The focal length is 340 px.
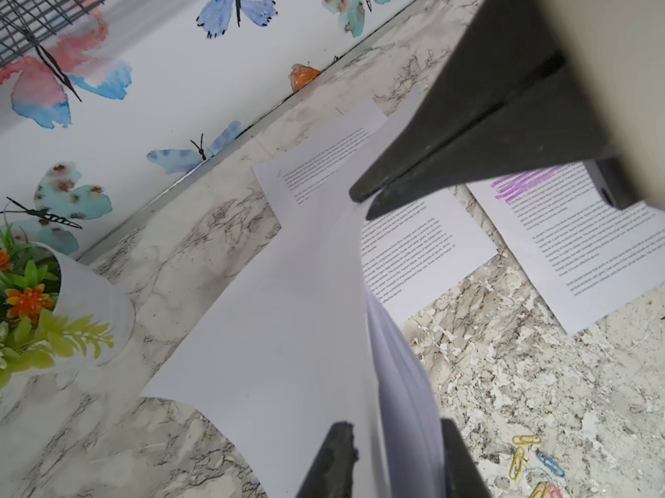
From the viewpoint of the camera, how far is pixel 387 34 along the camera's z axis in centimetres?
56.8

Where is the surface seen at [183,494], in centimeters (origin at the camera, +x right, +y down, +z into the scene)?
(-15.2, 24.3, 39.1)

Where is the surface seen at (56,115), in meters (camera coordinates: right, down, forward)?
(-0.310, -0.144, 0.443)

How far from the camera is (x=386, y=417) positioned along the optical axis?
10.1cm

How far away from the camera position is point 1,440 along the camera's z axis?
470 mm

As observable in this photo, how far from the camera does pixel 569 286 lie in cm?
35.5

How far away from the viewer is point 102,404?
0.454 m

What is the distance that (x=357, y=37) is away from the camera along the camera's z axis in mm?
593

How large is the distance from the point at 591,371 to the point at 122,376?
21.23 inches

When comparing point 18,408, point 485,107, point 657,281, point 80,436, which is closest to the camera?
point 485,107

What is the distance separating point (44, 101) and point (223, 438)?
1.317 feet

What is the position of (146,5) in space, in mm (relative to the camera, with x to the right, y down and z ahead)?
(-205, -258, 419)

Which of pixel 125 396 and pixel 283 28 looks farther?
pixel 283 28

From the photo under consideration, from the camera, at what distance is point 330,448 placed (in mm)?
82

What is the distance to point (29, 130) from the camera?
0.439 m

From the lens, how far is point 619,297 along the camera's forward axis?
0.337 meters

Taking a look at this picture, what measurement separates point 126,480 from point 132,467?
0.038 ft

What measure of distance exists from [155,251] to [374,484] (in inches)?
19.63

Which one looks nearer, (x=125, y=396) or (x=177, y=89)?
(x=125, y=396)

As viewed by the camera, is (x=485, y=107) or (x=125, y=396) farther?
(x=125, y=396)

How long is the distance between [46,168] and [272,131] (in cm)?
27.5

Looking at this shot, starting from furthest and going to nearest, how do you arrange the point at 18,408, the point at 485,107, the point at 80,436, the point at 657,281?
the point at 18,408
the point at 80,436
the point at 657,281
the point at 485,107

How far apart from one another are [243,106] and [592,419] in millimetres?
598
